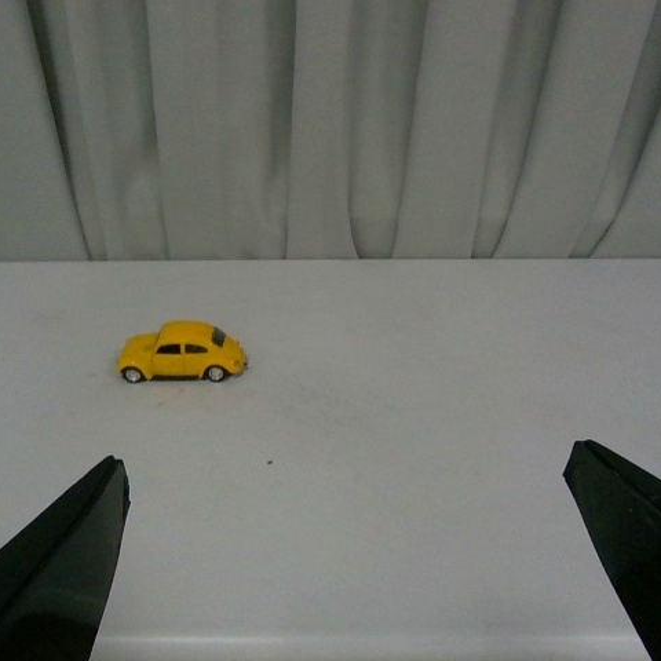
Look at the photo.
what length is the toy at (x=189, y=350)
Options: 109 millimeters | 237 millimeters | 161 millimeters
109 millimeters
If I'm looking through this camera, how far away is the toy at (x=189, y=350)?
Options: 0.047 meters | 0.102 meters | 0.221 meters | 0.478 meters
0.478 meters
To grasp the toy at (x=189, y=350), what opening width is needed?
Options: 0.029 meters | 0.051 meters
0.051 meters
